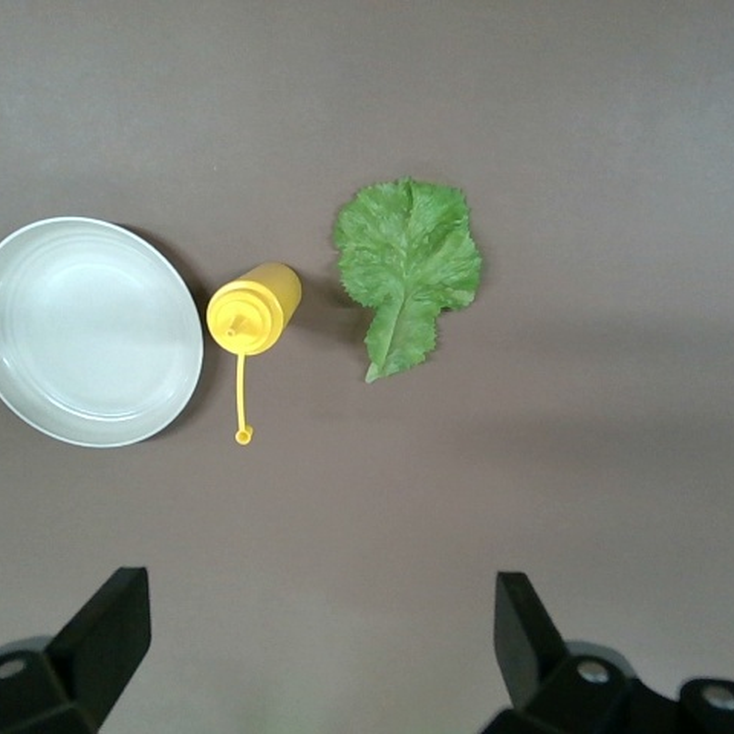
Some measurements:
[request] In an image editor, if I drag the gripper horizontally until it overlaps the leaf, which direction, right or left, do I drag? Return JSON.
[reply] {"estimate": "right"}
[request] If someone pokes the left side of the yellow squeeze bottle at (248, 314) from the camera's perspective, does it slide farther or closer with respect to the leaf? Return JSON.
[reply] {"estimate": "closer"}
